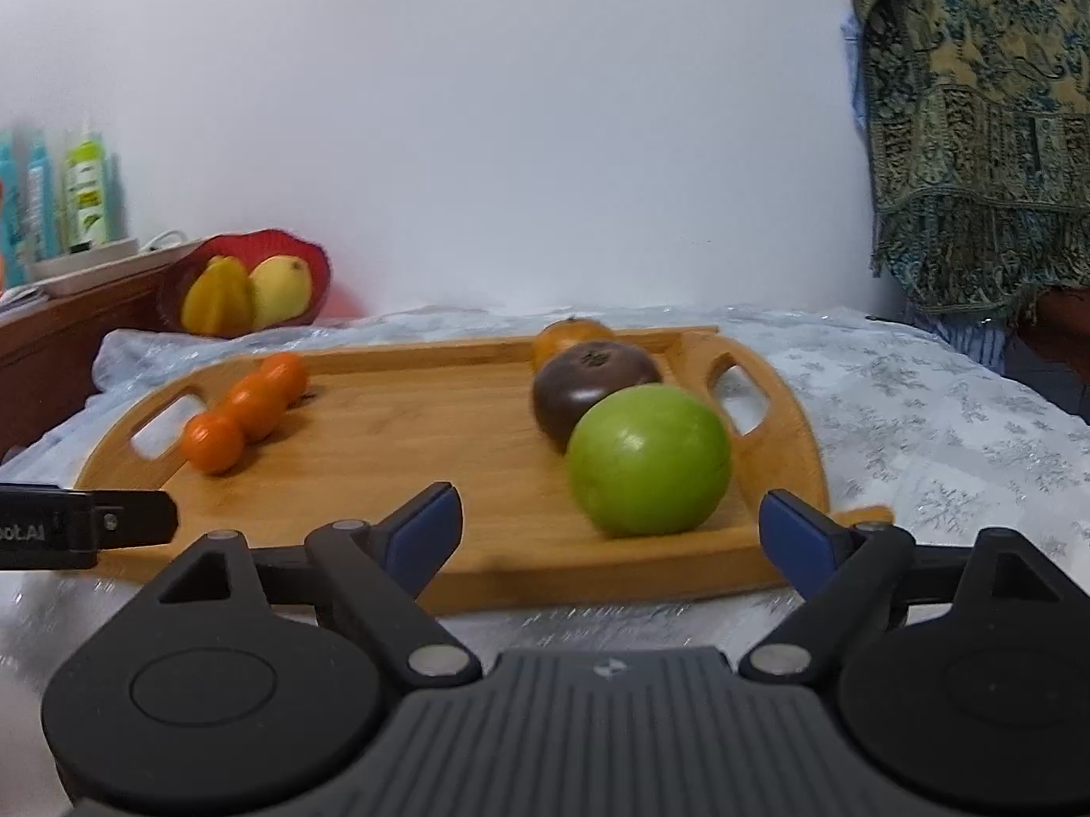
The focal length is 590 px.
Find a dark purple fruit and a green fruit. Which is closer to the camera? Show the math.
Dark purple fruit: at (590, 370), depth ~ 27.3 cm
Green fruit: at (647, 455), depth ~ 19.0 cm
Comparison: 19.0 < 27.3
Closer to the camera: green fruit
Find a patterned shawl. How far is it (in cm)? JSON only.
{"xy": [1013, 143], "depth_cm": 60.2}
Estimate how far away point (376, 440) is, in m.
0.302
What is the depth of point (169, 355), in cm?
43.0
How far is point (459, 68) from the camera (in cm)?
65.8
